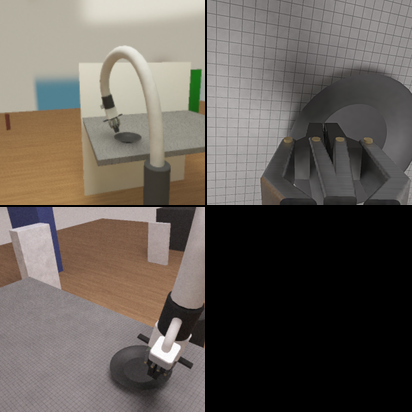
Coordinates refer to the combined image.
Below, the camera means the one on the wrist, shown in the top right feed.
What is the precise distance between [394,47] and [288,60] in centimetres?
10.0

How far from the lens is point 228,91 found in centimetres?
14.7

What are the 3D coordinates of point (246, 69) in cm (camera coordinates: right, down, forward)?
(-5.0, -2.6, 14.6)

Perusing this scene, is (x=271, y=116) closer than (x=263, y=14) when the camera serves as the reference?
No

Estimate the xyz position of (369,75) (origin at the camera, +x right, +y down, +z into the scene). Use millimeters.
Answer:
(51, -23, 156)

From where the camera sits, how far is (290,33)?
14.6cm

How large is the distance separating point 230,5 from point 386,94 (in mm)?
148

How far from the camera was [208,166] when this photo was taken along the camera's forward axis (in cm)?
16.1

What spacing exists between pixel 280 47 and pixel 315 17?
0.119 ft

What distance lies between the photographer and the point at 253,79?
0.489 ft

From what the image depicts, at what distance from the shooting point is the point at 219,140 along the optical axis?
15.7 cm

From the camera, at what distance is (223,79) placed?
14.3 cm

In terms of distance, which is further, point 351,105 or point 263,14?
point 351,105

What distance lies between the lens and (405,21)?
0.168m

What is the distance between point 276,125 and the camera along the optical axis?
166 millimetres
